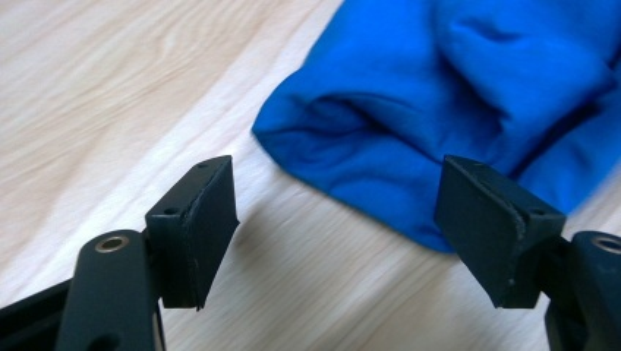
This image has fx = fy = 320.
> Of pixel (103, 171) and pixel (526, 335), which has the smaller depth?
pixel (526, 335)
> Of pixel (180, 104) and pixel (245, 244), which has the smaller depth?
pixel (245, 244)
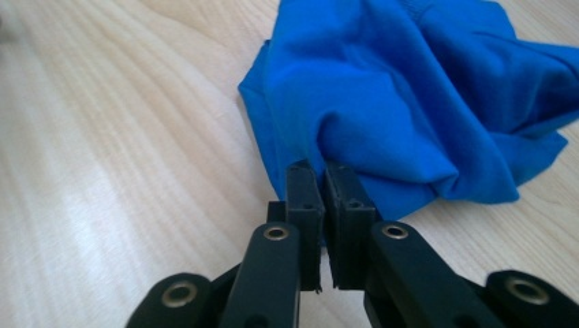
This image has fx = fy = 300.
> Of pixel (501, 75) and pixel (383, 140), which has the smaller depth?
pixel (383, 140)
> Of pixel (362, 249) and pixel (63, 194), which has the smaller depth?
pixel (362, 249)
